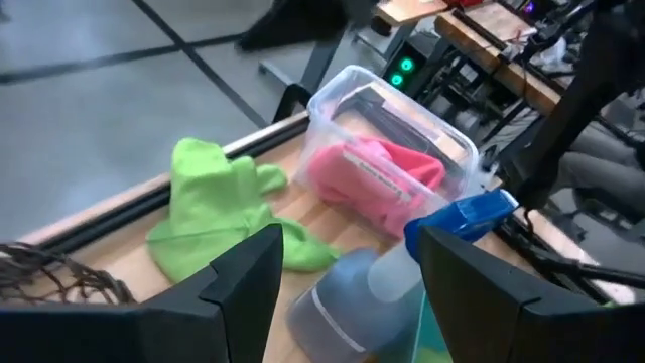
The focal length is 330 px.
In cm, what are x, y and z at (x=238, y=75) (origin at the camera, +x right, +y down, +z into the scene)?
(-54.5, -69.0, 205.8)

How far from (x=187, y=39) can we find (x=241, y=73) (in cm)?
40.1

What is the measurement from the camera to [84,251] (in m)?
0.361

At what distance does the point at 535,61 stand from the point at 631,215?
3.471 ft

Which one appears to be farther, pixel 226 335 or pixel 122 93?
pixel 122 93

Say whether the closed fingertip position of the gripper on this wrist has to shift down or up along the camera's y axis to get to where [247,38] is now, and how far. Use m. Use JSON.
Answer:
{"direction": "up", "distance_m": 0.136}

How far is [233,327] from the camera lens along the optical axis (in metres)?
0.063

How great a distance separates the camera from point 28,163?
4.021 ft

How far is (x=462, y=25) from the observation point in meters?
1.547

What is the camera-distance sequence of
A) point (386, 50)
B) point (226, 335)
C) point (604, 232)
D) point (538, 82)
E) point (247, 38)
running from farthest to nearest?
point (386, 50) > point (604, 232) > point (538, 82) > point (247, 38) > point (226, 335)

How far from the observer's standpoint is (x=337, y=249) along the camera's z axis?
489 mm

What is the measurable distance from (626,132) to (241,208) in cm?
178.6

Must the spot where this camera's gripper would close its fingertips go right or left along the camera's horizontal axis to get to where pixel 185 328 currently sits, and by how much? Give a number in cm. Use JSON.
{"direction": "left", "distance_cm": 2.9}

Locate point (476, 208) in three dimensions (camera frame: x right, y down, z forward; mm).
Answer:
(102, 16, 219)

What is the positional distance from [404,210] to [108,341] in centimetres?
45.5

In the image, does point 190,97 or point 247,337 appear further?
point 190,97

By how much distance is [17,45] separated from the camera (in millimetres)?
1529

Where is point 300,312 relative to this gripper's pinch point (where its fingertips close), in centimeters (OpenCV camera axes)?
(-3.7, 12.4, 25.6)

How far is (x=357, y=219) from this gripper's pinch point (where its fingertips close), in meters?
0.430

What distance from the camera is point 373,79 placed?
553 millimetres

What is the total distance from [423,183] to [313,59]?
58.62 inches

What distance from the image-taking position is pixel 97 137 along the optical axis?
4.610 ft

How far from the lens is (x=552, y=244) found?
0.695 metres

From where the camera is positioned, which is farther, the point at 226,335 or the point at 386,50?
the point at 386,50

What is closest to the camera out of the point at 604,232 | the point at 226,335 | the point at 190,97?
the point at 226,335

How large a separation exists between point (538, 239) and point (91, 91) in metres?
1.865

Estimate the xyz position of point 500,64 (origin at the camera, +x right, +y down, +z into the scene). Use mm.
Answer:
(777, -532, 1431)
